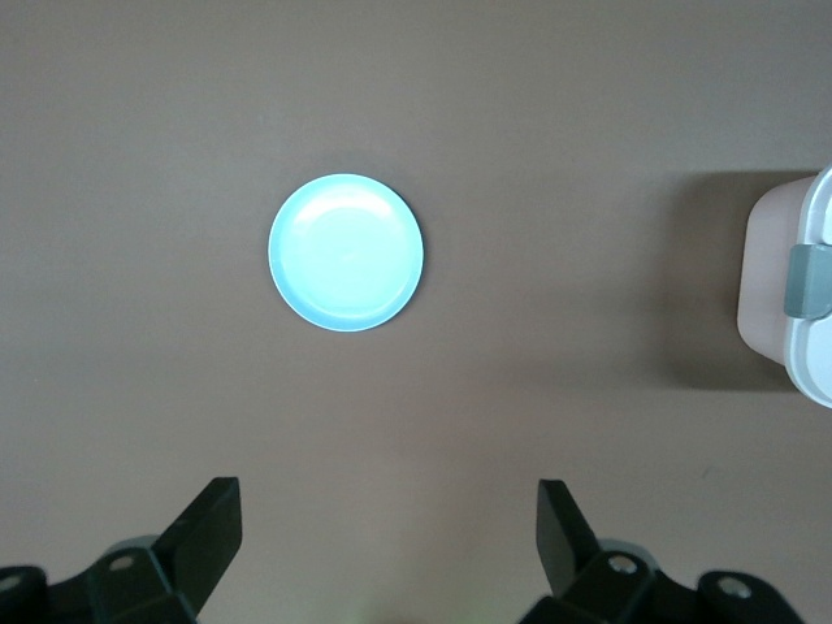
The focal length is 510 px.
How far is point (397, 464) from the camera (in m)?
0.65
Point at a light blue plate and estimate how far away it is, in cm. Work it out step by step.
Position in the image: (345, 239)
Edges: (290, 197), (401, 308)
Span in the image = √((401 - 290)² + (308 - 197)²) = 157 px
Real span ≈ 18.5 cm
Distance = focal length × real span / span in the image = 510 × 18.5 / 157 = 60.1 cm
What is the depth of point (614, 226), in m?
0.59
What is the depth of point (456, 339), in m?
0.62
